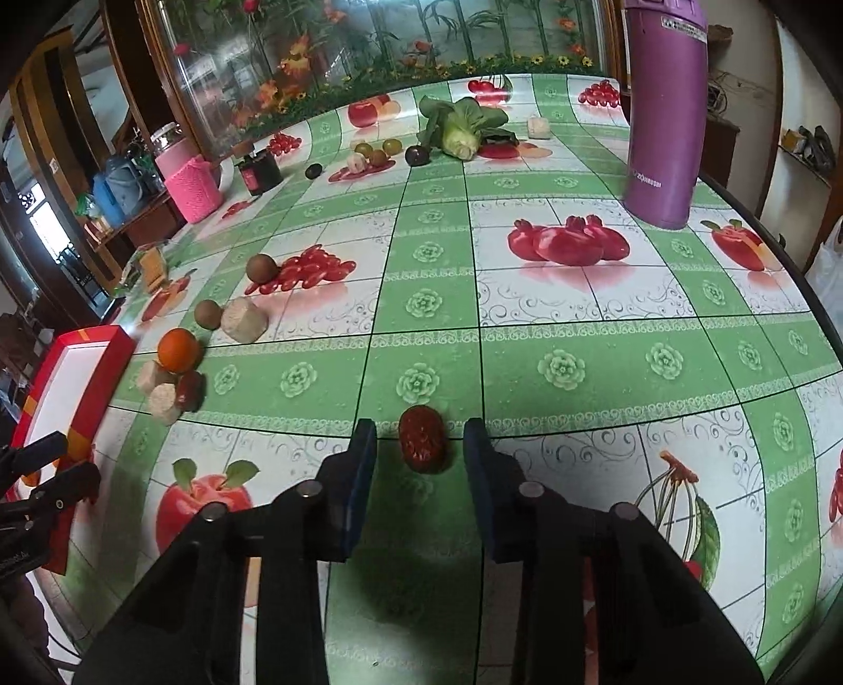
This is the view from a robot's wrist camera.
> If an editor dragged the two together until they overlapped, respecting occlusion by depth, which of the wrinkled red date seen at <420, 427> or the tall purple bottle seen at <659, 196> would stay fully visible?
The wrinkled red date
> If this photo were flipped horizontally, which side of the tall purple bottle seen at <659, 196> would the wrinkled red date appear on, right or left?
Right
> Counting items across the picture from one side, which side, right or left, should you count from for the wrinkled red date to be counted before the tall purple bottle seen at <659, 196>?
Left
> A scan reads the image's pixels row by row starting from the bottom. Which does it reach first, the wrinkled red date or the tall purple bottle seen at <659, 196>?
The wrinkled red date
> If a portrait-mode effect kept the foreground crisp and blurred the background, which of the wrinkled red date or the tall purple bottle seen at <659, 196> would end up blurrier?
The tall purple bottle
